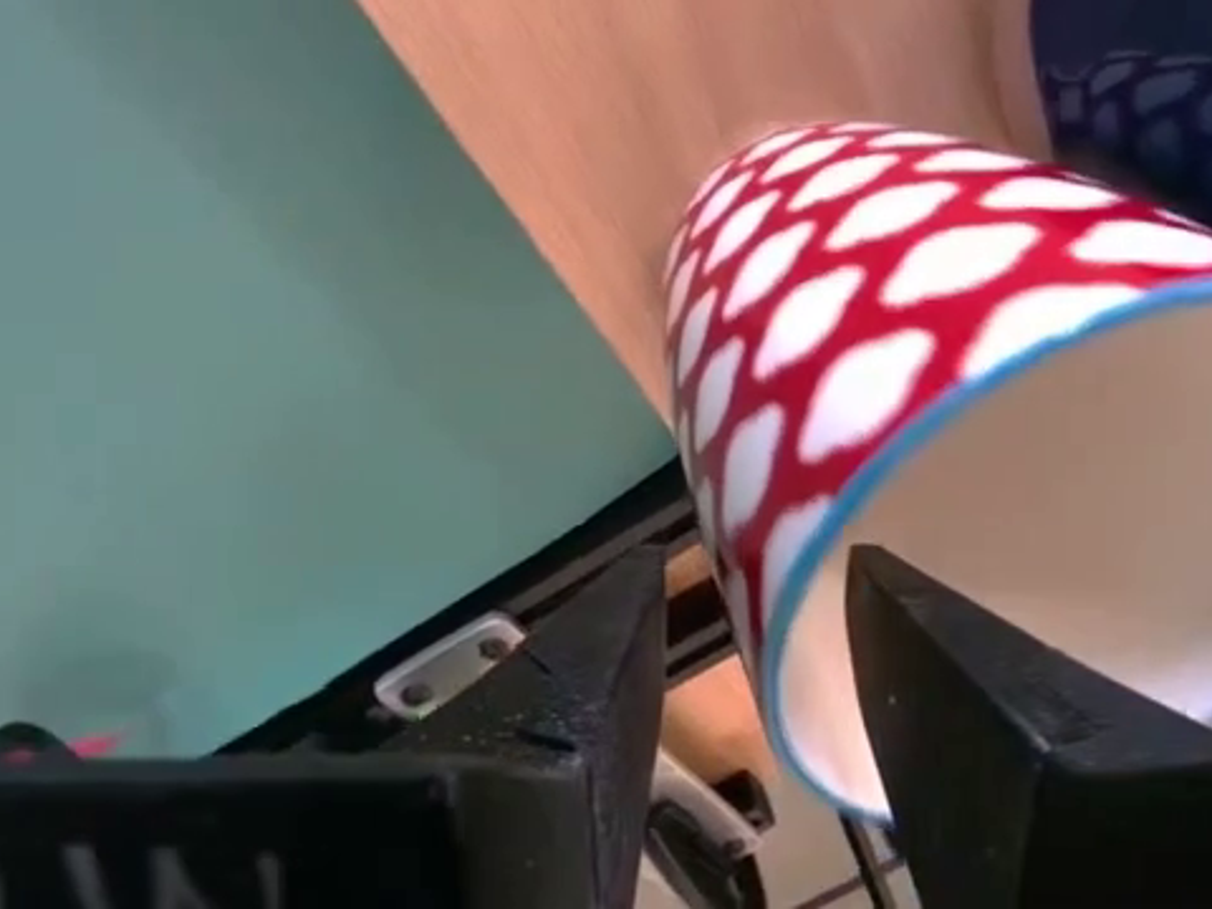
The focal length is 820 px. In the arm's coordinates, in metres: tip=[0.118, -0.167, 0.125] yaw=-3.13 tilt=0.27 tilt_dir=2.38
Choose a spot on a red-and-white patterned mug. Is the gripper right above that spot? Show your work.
Red-and-white patterned mug: at (958, 377)
Going straight down, the gripper lands at: (666, 315)
Error right in the image ≈ 0.013 m
Error up in the image ≈ 0.036 m, after correcting for the viewing angle (in raw pixels, the point is below the landing spot)
Image right, in the arm's axes = (cos(yaw), sin(yaw)) = (cos(-3.13), sin(-3.13)) = (-1.000, -0.012)
Image up, in the arm's axes = (-sin(yaw), cos(yaw)) = (0.012, -1.000)
Move = error right × image right + error up × image up = 0.013 × (-1.000, -0.012) + 0.036 × (0.012, -1.000) = (-0.013, -0.036) m
New position = tip + move = (0.118, -0.167) + (-0.013, -0.036) = (0.105, -0.203) m
Distance to move = √((-0.013)² + (-0.036)²) = 0.038 m
Lined up (within 0.02 m)? 0.038 ≥ 0.02, so no
